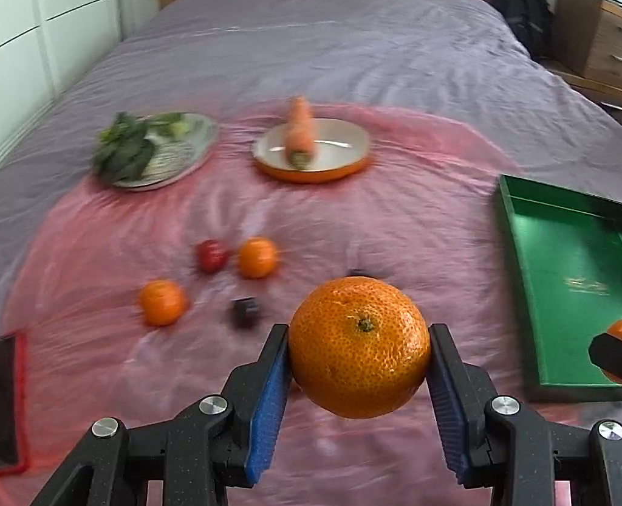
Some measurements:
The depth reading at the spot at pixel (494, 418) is 7.1 centimetres.
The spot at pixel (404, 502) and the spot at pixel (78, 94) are 100.6 centimetres apart.
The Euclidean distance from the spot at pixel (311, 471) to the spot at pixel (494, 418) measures 21.4 centimetres.
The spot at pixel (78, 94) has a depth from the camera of 74.0 centimetres.
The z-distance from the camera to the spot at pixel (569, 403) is 25.3 centimetres.
